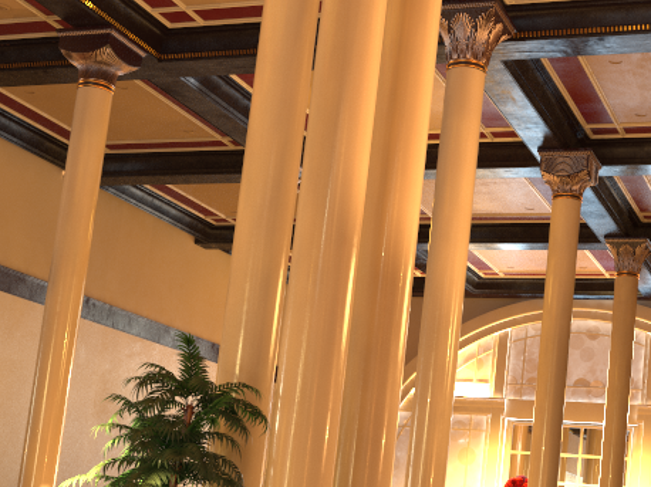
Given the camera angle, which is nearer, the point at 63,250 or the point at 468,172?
the point at 468,172

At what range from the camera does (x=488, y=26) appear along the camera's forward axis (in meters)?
11.1

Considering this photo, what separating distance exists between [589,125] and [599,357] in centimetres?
907

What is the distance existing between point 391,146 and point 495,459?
1667cm

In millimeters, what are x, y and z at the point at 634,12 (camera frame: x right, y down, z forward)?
(2831, -2117, 11361)

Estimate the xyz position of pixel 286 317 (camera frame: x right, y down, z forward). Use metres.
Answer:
(-0.18, 0.39, 6.41)

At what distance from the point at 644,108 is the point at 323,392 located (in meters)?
8.86

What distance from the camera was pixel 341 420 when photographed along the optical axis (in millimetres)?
7012

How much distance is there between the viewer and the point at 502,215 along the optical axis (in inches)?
746

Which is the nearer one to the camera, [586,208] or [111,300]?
[586,208]

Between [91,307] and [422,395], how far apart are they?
31.8ft

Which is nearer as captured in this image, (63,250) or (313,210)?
(313,210)

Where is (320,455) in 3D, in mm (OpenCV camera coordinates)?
(1, 1066, 6166)

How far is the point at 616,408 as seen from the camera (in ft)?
58.4

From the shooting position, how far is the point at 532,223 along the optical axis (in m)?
19.2

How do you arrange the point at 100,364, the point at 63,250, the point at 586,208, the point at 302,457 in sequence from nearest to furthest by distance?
the point at 302,457 → the point at 63,250 → the point at 586,208 → the point at 100,364

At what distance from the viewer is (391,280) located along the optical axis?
7.12m

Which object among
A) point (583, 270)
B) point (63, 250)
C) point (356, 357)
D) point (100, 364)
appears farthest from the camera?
point (583, 270)

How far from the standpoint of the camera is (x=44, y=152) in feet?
57.8

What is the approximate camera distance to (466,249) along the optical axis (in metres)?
10.8

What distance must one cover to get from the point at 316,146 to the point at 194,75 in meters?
7.46

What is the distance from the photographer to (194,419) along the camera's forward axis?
22.1 feet

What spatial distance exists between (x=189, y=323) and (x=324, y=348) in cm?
1563
